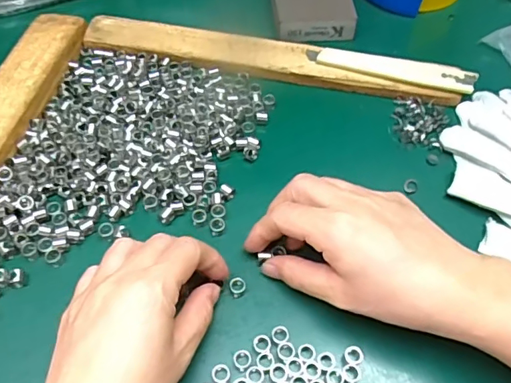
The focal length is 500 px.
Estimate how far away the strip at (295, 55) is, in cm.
41.8
